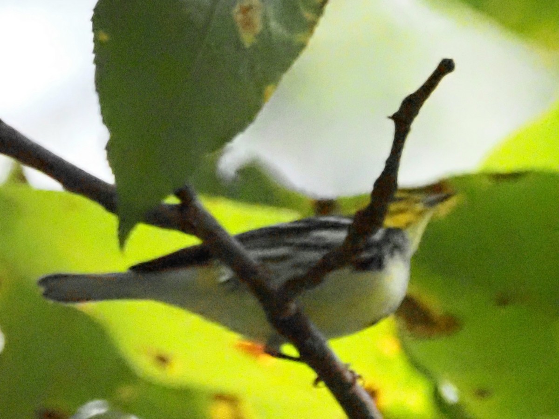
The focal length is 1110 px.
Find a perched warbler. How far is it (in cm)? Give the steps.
Position in the image: (285, 263)
Endpoints: (47, 296), (408, 260)
Size in the image = sqrt((408 - 47)**2 + (296 - 260)**2) = 363 px
True size ~ 9.8 cm
Depth = focal length * true size / size in the image = 1110 * 9.8 / 363 = 30.0 cm
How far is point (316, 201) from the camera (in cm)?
29.7
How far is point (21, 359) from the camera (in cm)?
26.4
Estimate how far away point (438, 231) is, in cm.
27.9
